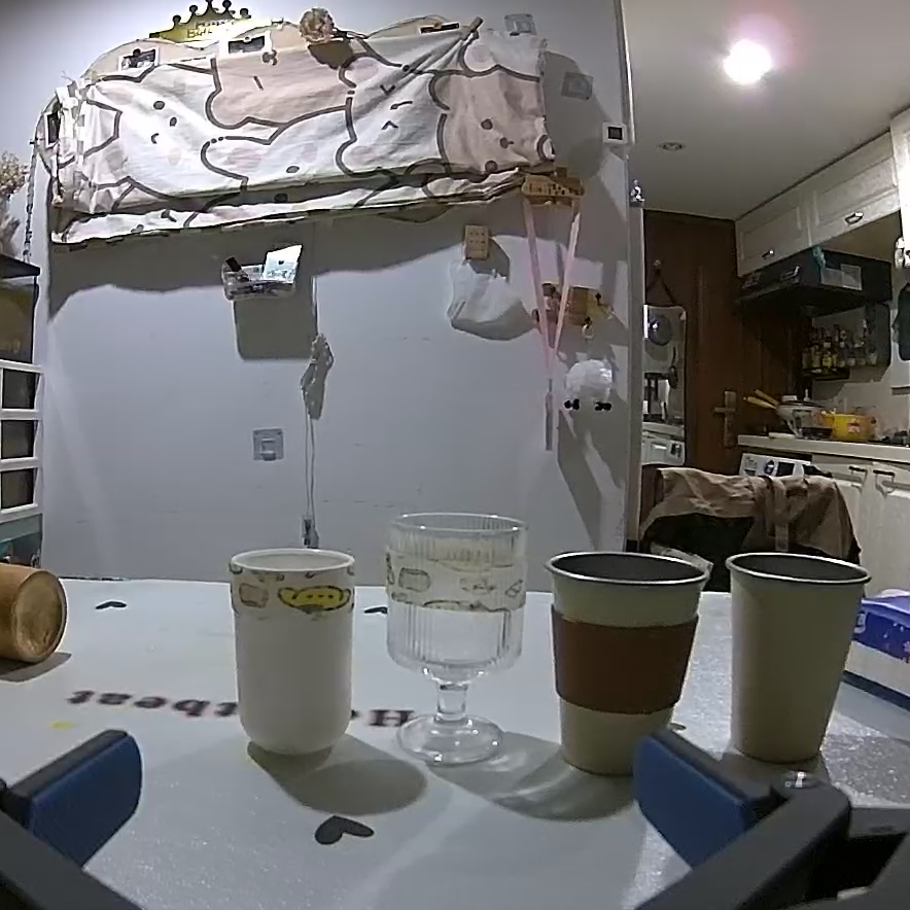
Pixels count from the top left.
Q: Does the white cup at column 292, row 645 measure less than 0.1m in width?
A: Yes
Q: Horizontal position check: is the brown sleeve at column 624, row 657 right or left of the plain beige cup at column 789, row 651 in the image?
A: left
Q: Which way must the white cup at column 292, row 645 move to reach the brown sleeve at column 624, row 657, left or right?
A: right
